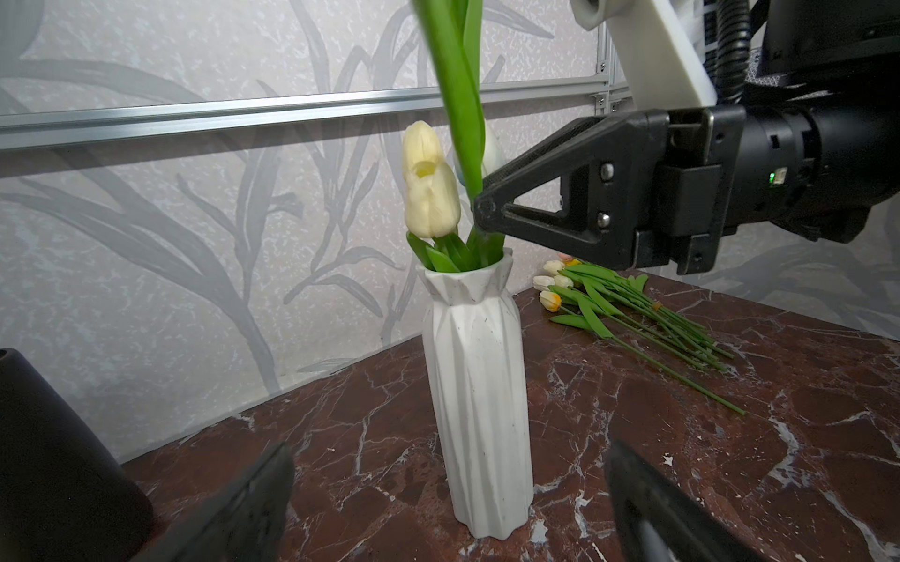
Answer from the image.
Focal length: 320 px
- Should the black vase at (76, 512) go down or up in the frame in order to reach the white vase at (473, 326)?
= up
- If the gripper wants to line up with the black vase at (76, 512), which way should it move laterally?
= left
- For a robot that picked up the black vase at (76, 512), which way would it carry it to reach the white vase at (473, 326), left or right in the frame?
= right
